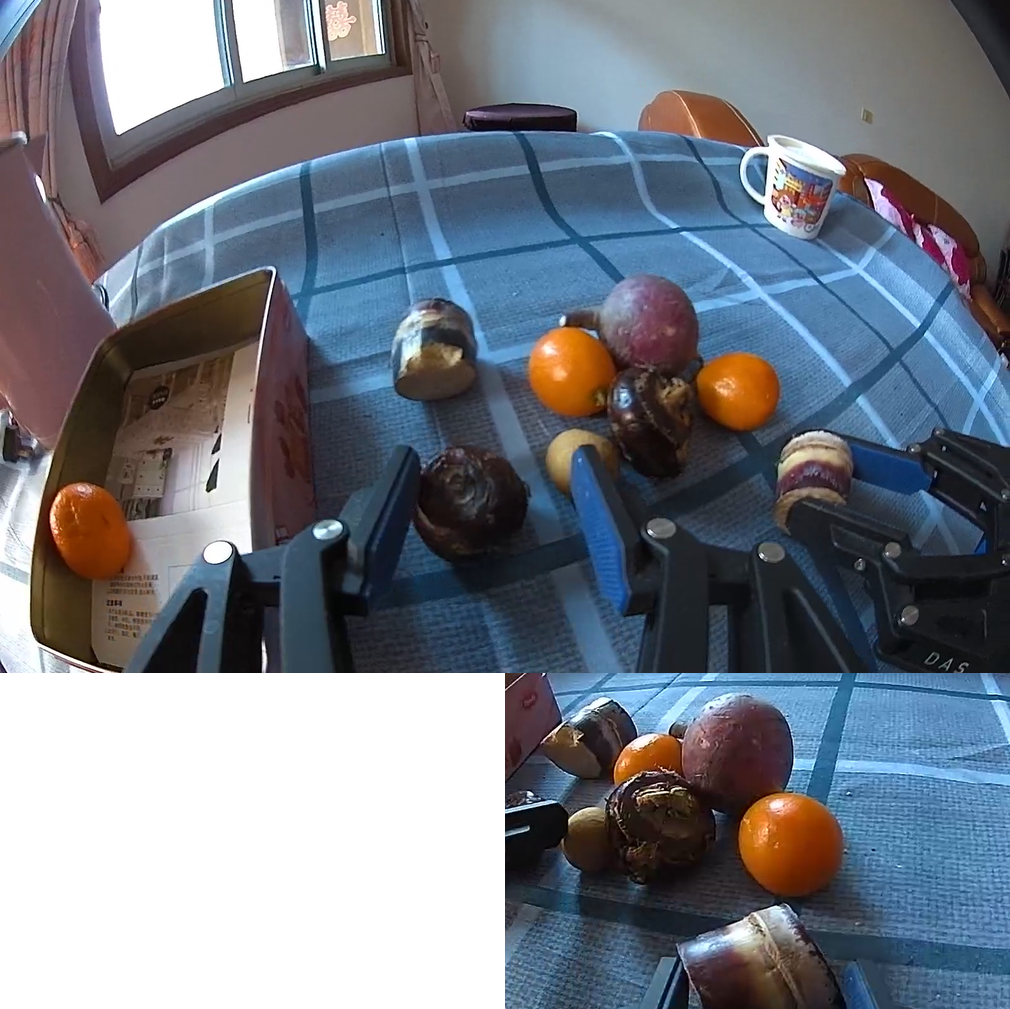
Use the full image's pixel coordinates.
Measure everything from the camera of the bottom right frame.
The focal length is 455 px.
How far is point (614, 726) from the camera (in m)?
0.232
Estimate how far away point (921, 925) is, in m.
0.149
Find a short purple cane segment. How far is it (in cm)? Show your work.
Location: (762, 982)
Edges: (702, 1008), (823, 955)
Size in pixels = √((823 - 702)² + (1008 - 955)²) = 132 px
Real size ≈ 3.2 cm
Depth = focal length · real size / size in pixels = 455 · 3.2 / 132 = 11.0 cm
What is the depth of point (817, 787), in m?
0.213
